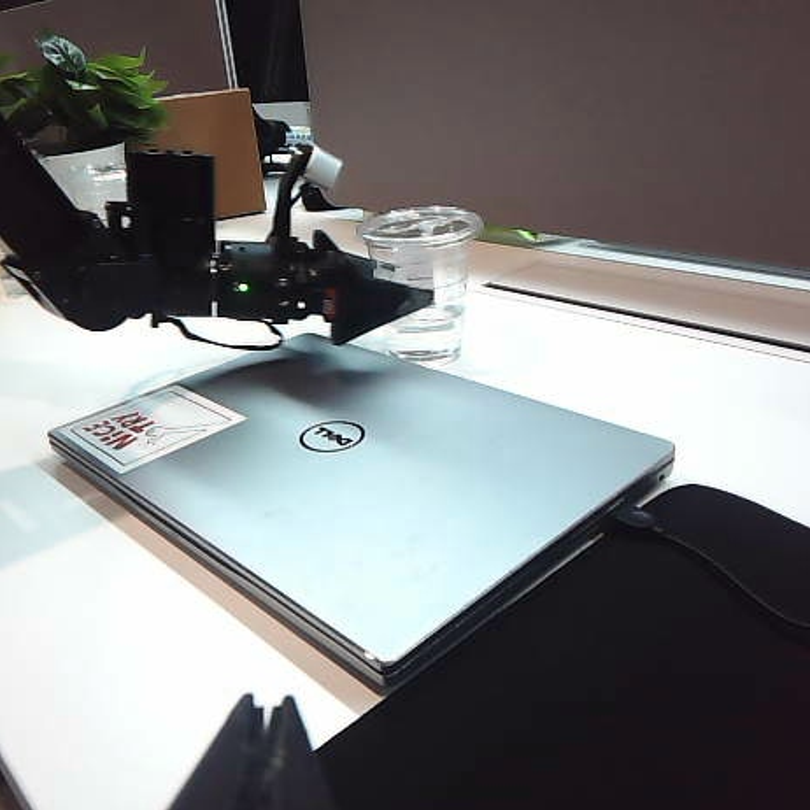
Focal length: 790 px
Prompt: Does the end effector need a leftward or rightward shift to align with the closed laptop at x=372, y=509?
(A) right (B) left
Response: A

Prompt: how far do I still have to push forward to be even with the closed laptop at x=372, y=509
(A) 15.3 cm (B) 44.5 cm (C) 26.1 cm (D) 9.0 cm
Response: C

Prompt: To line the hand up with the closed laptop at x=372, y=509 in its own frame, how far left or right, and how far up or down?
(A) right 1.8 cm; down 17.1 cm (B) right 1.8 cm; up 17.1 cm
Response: A

